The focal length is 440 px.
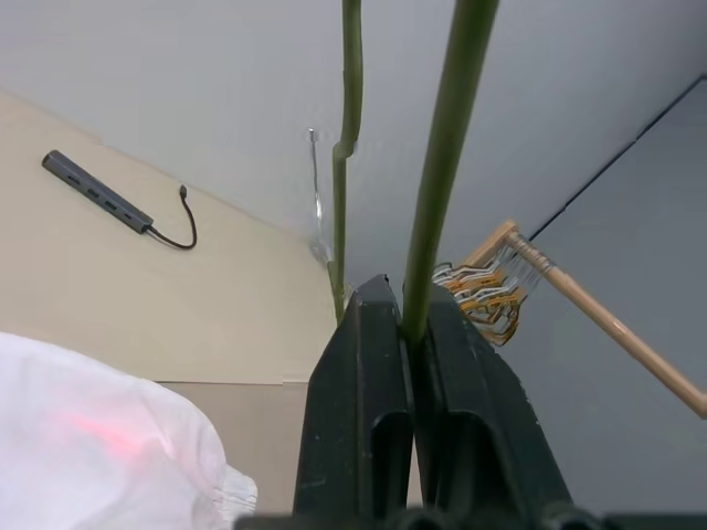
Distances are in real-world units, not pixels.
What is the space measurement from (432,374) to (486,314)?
789 millimetres

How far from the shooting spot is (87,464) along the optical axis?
0.226 meters

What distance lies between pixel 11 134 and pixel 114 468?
14.75 inches

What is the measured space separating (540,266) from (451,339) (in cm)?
71.5

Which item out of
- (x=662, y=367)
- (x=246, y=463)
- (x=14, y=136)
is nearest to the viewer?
(x=246, y=463)

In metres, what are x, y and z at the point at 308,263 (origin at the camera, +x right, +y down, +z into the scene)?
(-0.089, -0.008, 0.864)

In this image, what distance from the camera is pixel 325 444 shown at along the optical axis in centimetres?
5.9

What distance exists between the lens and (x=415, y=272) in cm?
7.2

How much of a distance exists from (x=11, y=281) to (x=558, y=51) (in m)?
1.021

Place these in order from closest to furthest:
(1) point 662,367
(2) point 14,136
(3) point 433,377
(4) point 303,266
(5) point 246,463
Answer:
(3) point 433,377
(5) point 246,463
(2) point 14,136
(1) point 662,367
(4) point 303,266

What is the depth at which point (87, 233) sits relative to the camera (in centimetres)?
40.3

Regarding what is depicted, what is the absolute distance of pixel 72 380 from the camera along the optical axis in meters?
0.259

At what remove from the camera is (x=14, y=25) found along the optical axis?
1.424ft

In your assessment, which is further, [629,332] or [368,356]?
[629,332]

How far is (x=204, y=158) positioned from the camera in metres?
0.654

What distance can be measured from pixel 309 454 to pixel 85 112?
60.3 centimetres

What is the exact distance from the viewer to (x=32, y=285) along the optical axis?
30.2 cm

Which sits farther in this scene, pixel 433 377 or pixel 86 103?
pixel 86 103

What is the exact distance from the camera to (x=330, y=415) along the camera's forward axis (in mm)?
61

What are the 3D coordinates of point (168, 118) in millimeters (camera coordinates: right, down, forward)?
(-251, -202, 583)

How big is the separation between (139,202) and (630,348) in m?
0.705

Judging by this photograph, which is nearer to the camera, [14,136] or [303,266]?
[14,136]

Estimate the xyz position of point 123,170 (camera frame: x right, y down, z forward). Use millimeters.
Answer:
(-294, -124, 549)
